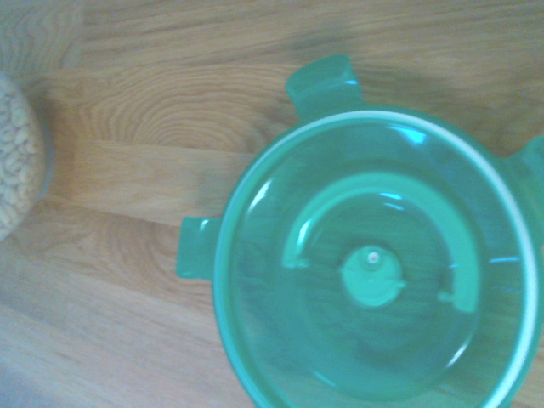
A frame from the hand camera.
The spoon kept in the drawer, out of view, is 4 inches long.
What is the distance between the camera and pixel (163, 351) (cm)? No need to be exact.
35
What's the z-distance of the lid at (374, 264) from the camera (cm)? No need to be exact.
26
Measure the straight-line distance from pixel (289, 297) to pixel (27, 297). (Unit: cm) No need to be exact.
26
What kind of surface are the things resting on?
A light wooden surface
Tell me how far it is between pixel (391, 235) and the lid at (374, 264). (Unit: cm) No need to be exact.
2
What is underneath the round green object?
The wooden surface
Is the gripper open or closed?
The gripper can't be clearly seen in this photo, so there's no way to tell.
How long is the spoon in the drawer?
The spoon in the drawer is 4 inches long.
